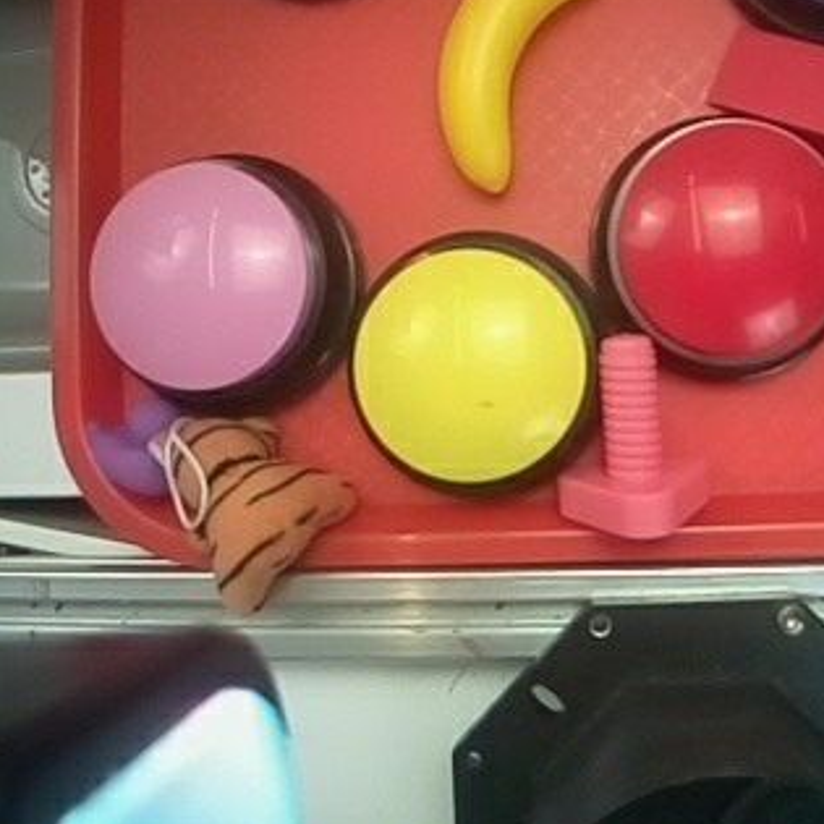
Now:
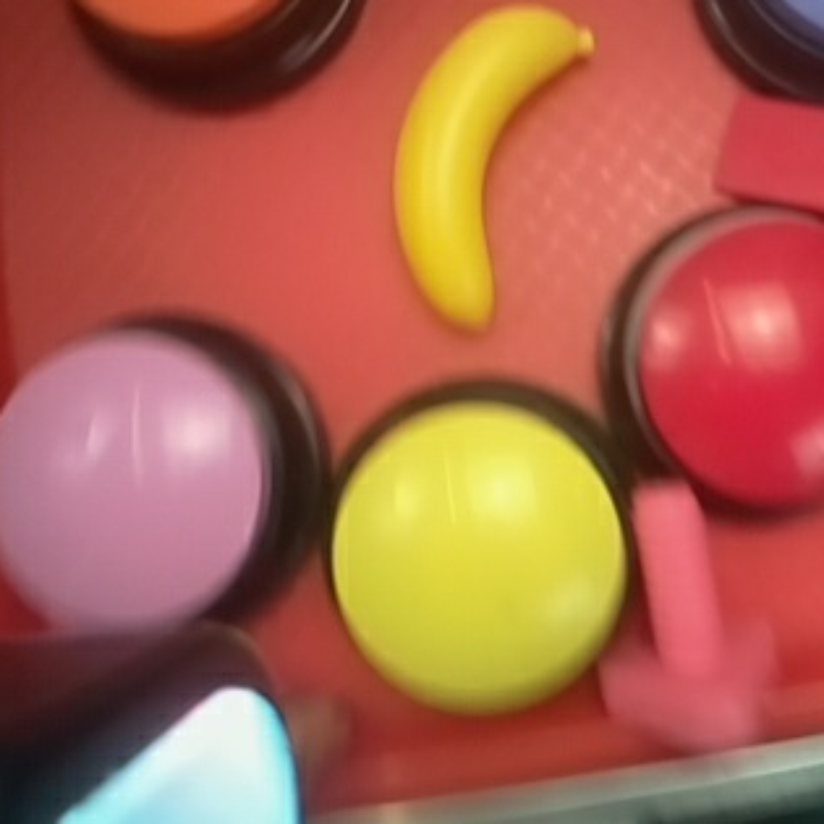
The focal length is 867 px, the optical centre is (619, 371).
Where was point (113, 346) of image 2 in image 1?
[200, 174]
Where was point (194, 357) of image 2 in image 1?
[263, 190]
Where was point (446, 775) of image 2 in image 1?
[427, 556]
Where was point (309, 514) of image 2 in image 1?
[342, 326]
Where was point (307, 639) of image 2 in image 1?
[330, 434]
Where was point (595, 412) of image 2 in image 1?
[584, 273]
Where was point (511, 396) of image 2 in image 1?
[515, 251]
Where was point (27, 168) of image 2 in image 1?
[146, 31]
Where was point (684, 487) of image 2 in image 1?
[645, 342]
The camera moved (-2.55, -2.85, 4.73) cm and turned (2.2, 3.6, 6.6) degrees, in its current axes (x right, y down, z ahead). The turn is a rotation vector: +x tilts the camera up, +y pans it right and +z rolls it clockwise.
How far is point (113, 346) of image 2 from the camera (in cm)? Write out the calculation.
Same point in image 1: (200, 174)
Lens distortion: too large to triangulate
Depth ≈ 20.9 cm
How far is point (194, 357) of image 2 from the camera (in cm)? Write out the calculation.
Same point in image 1: (263, 190)
Lens distortion: small
Corrected for the turn = (263, 190) rotated by (-2.2, -3.6, -6.6) degrees = (183, 266)
Disparity in y = 266 − 357 = -91 px
Pixels from centre = 266 − 371 = -105 px
Depth = (focal length × move down − pixels from centre × move ahead) ÷ disparity = (867 × (-2.85) − (-105) × 4.73) ÷ (-91) = (-2470.95 − (-496.65)) ÷ (-91) = -1974.3 ÷ (-91) = 21.7 cm
